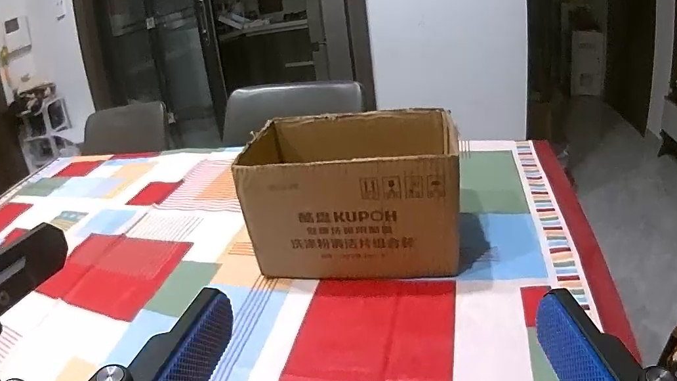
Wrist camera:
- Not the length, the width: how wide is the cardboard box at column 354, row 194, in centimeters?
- Approximately 22.9 cm.
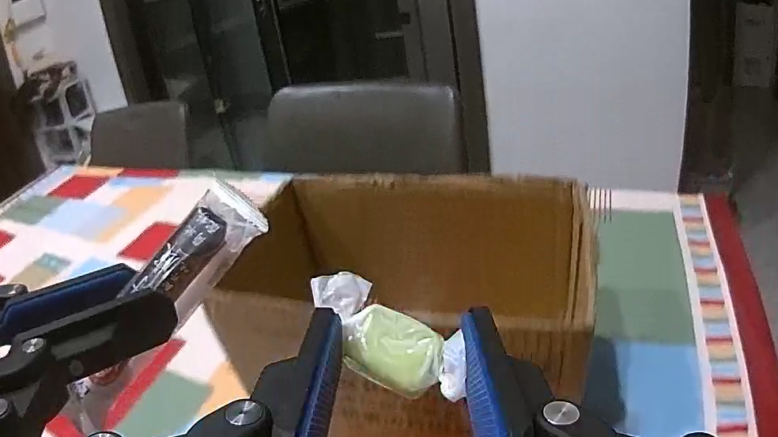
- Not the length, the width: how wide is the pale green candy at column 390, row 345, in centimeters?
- Approximately 2.6 cm.
